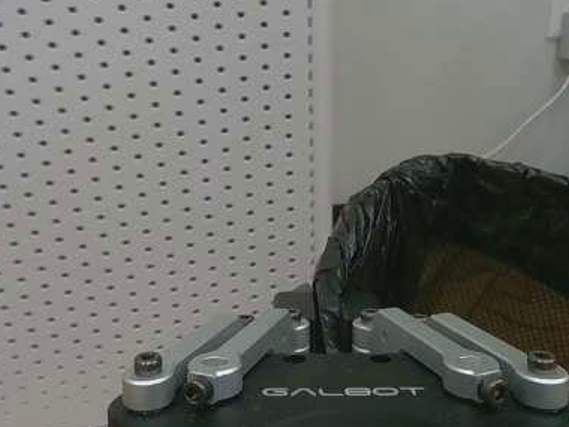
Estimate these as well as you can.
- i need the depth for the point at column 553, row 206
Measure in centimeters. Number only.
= 27.5
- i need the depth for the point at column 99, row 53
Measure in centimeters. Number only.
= 42.5
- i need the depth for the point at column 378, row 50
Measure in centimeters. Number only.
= 99.9
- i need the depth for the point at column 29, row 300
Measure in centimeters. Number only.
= 49.5
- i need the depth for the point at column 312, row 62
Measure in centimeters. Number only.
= 46.1
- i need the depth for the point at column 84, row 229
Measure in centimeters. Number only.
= 47.8
